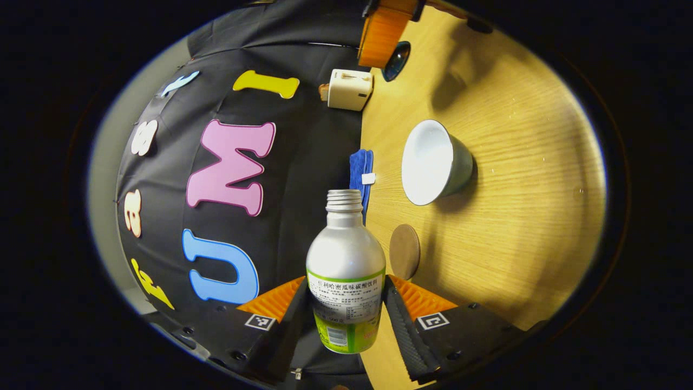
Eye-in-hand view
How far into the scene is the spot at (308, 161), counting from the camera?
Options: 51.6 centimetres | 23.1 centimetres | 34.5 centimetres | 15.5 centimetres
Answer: 51.6 centimetres
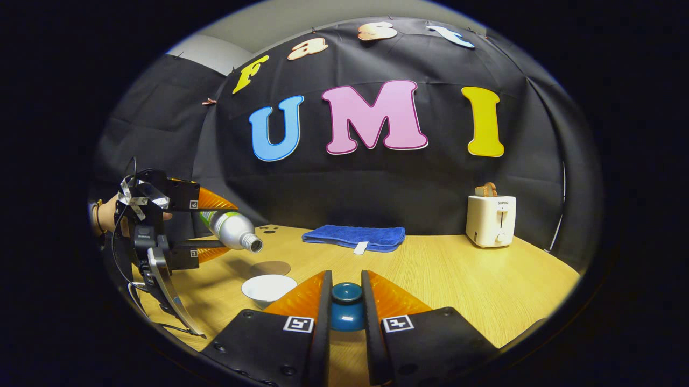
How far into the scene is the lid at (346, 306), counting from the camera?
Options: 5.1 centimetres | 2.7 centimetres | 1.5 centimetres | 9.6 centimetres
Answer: 9.6 centimetres
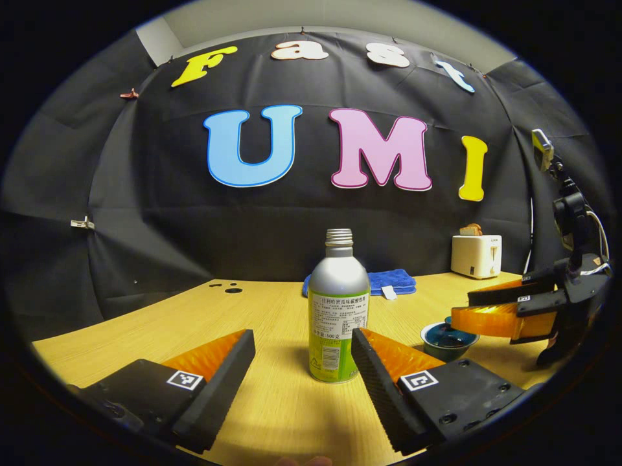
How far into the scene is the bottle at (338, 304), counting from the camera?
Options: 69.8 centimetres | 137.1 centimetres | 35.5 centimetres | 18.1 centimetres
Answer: 18.1 centimetres
